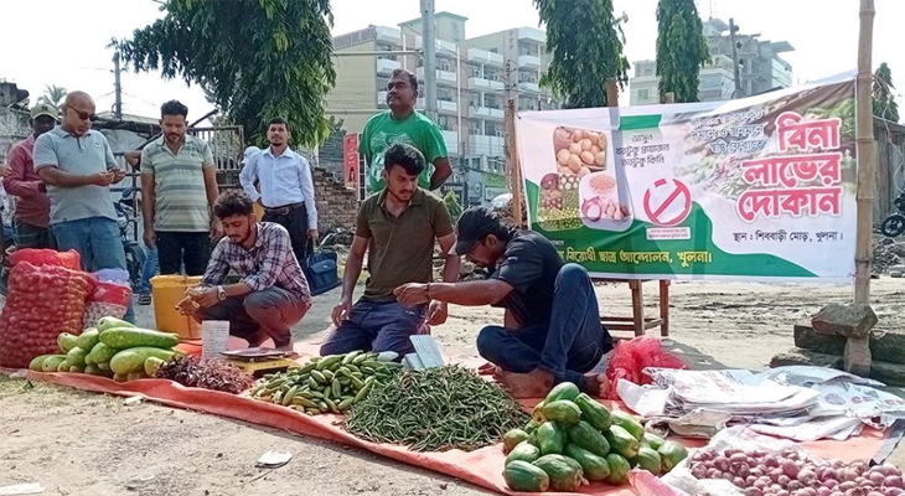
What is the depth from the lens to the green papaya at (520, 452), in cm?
274.2
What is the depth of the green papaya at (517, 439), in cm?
299.2
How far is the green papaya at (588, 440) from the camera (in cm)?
278.5
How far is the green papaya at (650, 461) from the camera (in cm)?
279.9
